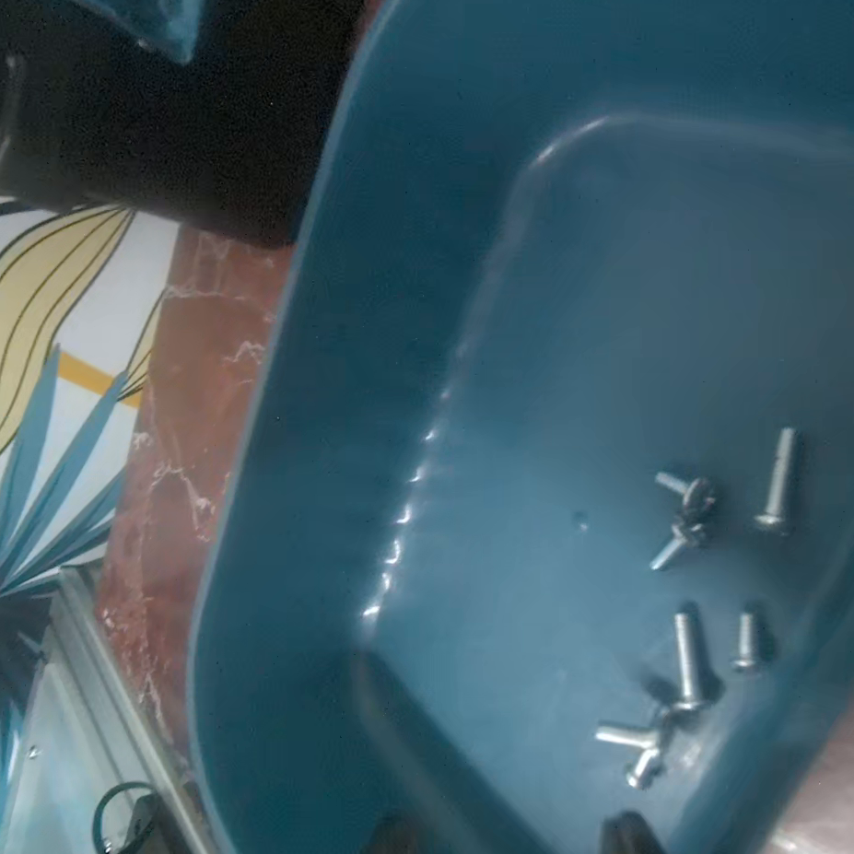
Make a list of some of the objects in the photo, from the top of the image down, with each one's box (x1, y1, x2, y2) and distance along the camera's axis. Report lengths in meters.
- silver metal screw: [754, 427, 798, 534], 0.147 m
- silver metal screw: [654, 471, 718, 523], 0.160 m
- silver metal screw: [672, 608, 708, 712], 0.159 m
- silver metal screw: [732, 608, 765, 674], 0.151 m
- silver metal screw: [595, 719, 667, 790], 0.168 m

